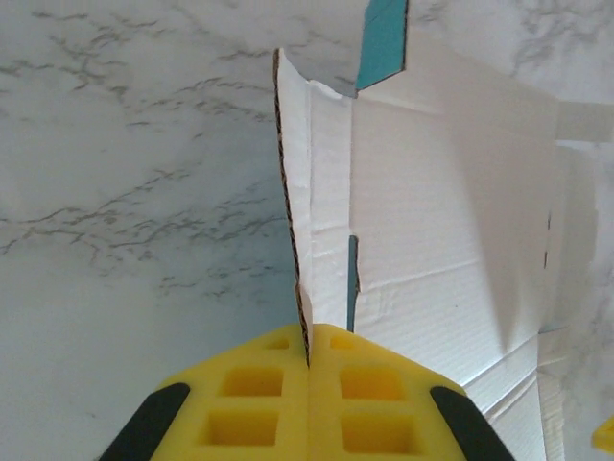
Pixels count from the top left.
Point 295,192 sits 151 mm from the camera.
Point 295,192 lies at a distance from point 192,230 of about 43 mm.
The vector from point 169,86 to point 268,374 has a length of 117 mm.
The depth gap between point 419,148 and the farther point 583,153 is 119 mm.
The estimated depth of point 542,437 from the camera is 260 mm.
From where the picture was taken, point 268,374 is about 71 mm away.
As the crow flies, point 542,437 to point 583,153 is 229 mm.
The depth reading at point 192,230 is 143 mm.
